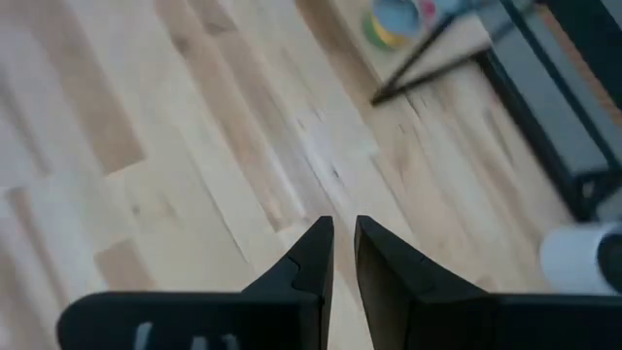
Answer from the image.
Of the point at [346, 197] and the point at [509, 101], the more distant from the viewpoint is the point at [509, 101].
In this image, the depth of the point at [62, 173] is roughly 0.336 m.
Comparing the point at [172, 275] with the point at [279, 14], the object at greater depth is the point at [279, 14].
